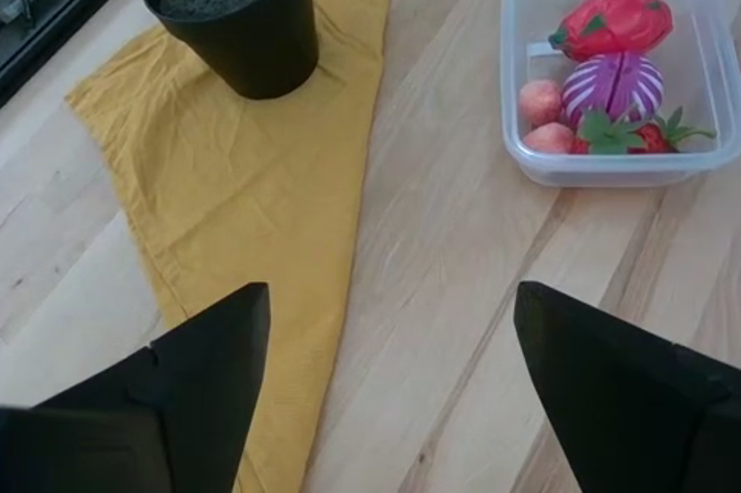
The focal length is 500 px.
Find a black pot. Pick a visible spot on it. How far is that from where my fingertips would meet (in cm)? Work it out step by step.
Where the fingertips would meet: pixel (397, 308), depth ~ 11.0 cm
Black pot: pixel (253, 42), depth ~ 33.2 cm
Forward = object depth - fingertip depth = 33.2 - 11.0 = 22.2 cm
Right of the fingertips ~ -7.6 cm
Down from the fingertips ~ -14.0 cm
Distance = sqrt(forward**2 + right**2 + down**2) = sqrt(22.2**2 + (-7.6)**2 + (-14.0)**2) = 27.3 cm
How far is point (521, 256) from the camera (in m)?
0.29
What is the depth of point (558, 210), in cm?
30.2
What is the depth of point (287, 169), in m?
0.36
